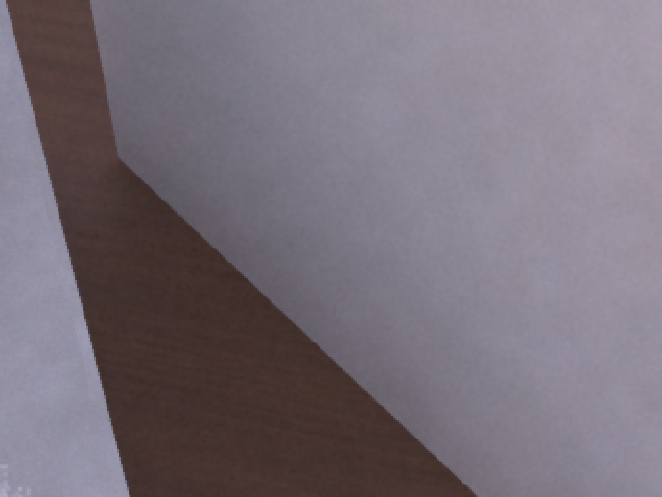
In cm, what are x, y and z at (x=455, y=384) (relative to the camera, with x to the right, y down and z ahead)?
(5.6, 6.1, 102.5)

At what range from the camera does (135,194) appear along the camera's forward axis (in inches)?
47.11

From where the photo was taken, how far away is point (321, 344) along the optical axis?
1.131 metres

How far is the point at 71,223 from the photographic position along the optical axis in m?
1.187

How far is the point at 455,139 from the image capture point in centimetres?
88.8

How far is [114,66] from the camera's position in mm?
1140

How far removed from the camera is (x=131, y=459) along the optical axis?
3.611 feet

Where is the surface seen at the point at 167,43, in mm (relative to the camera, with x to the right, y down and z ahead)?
(-75, -95, 1067)

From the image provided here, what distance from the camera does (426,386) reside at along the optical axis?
1.053 metres

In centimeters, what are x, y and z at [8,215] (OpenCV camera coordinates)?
(-11.2, -1.1, 81.0)

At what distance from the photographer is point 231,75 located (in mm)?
1029

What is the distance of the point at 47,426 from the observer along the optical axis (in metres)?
0.757
